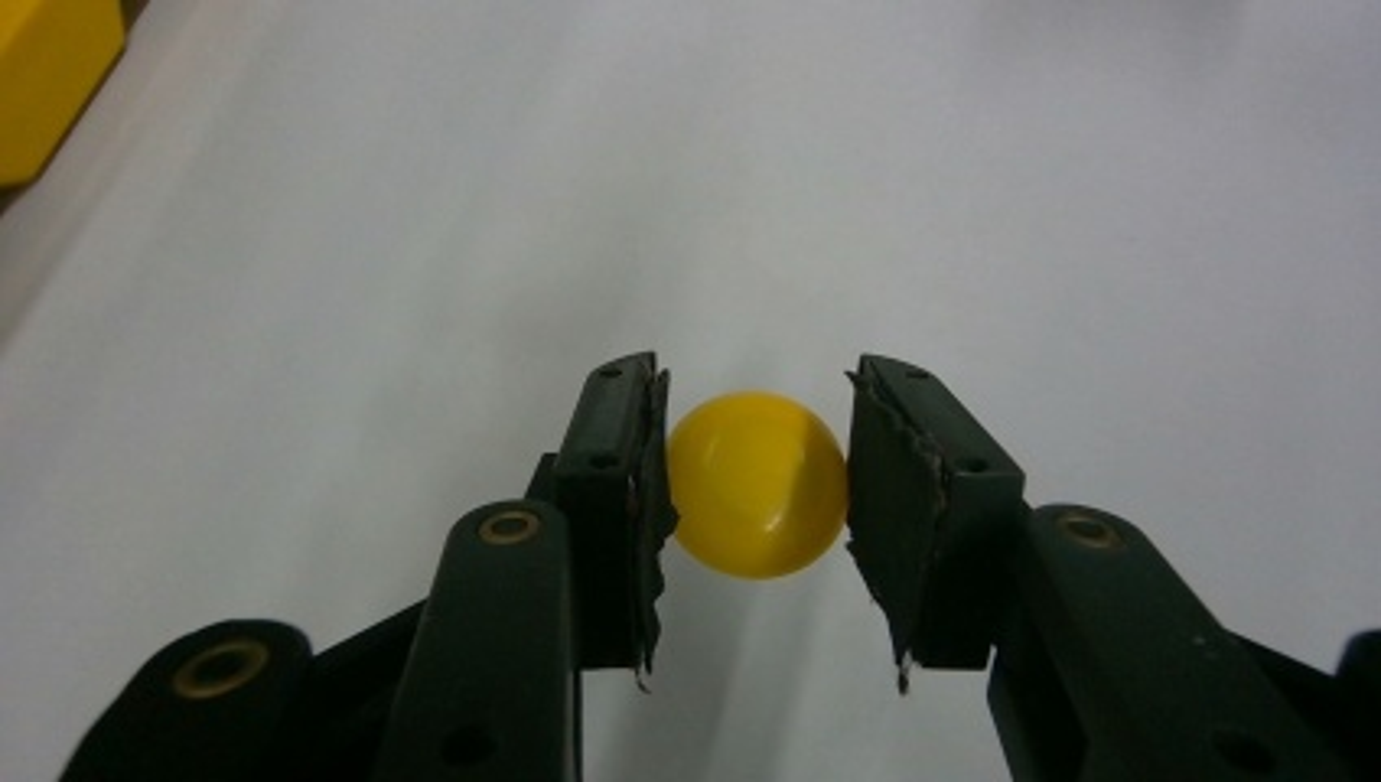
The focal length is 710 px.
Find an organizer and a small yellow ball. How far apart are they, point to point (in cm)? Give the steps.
Organizer: at (50, 83), depth ≈ 18.6 cm
Small yellow ball: at (757, 483), depth ≈ 8.8 cm
Offset in the image plane ≈ 20.1 cm
Depth offset = 18.6 − 8.8 = 9.8 cm
Distance = √(offset in the image plane² + depth offset²) = √(20.1² + 9.8²) = 22.4 cm
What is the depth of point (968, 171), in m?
0.18
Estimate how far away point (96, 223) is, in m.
0.19
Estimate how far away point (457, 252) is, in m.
0.18
